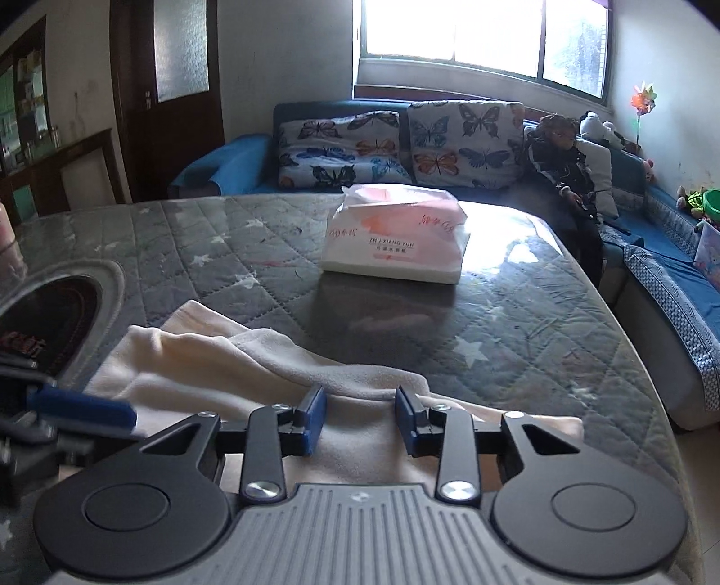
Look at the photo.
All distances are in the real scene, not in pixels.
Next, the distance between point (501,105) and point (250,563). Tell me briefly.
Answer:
Approximately 183.9 centimetres.
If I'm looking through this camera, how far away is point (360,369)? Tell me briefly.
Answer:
Maybe 16.9 centimetres.
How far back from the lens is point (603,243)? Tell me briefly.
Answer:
Its depth is about 112.6 centimetres.
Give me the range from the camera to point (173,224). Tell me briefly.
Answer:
38.9 centimetres or so.
